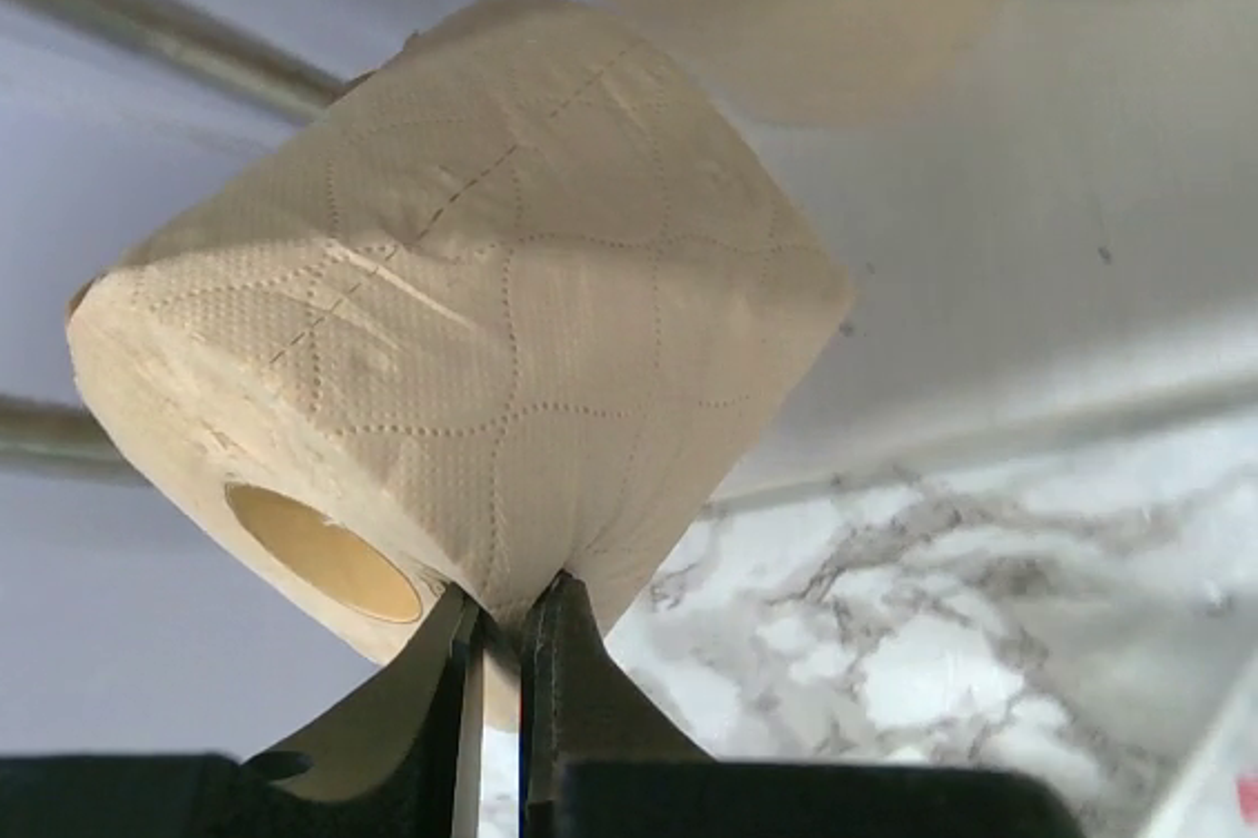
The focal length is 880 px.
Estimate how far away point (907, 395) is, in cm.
26.9
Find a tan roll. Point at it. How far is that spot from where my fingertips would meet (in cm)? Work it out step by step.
Where the fingertips would meet: at (511, 599), depth ≈ 14.9 cm
Tan roll: at (482, 324), depth ≈ 12.5 cm
Ahead = object depth - fingertip depth = 12.5 - 14.9 = -2.4 cm
Right of the fingertips ≈ -0.3 cm
Down from the fingertips ≈ -4.2 cm
Straight-line distance = √(ahead² + right² + down²) = √((-2.4)² + (-0.3)² + (-4.2)²) = 4.8 cm
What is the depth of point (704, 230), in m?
0.15
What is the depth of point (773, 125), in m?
0.31
